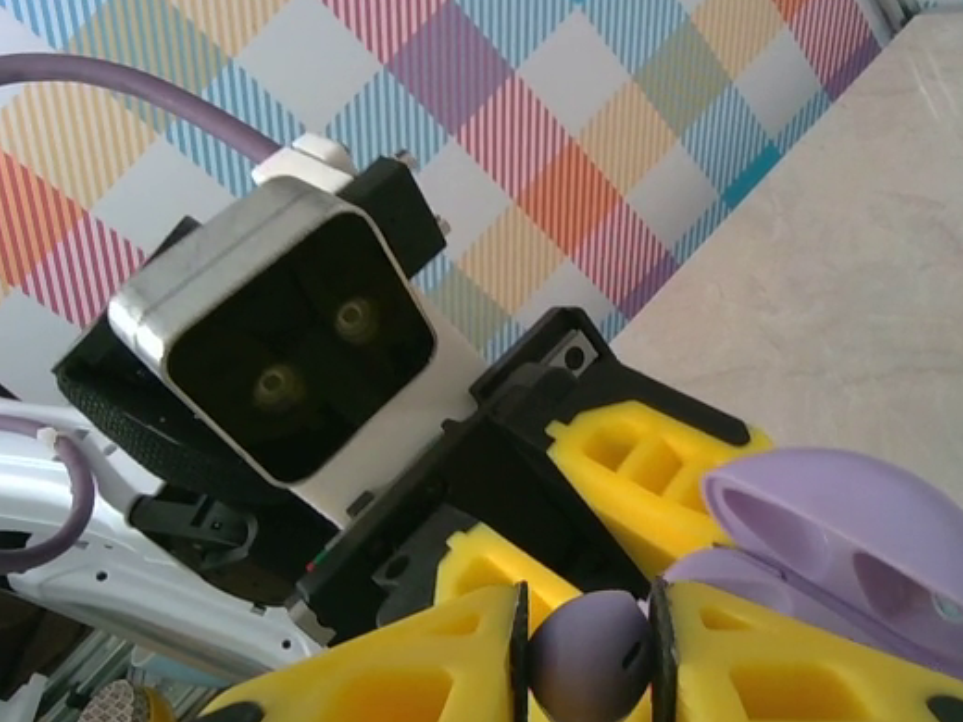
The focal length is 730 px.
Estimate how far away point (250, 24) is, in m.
0.597
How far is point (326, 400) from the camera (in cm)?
13.2
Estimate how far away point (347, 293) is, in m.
0.126
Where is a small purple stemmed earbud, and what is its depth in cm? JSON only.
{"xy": [589, 659], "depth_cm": 8.2}
